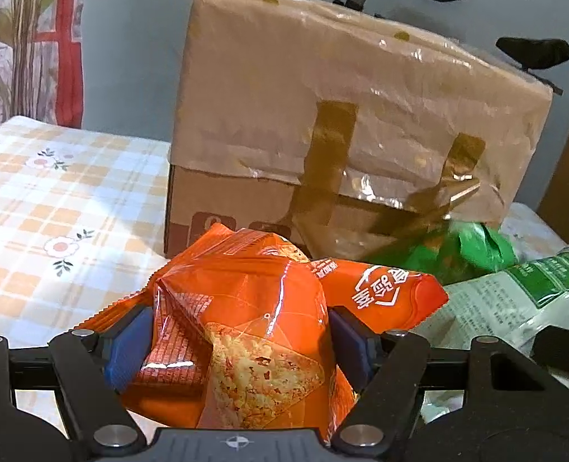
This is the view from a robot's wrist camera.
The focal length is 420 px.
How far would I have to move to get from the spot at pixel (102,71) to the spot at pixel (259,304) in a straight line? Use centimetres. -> I'd say 115.9cm.
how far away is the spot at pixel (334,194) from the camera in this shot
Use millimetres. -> Estimated at 312mm.
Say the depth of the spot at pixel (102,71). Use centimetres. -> Estimated at 105.3cm.
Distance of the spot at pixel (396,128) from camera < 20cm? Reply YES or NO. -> NO
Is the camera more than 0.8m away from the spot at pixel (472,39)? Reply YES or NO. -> YES
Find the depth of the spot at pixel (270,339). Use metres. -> 0.120m or so.
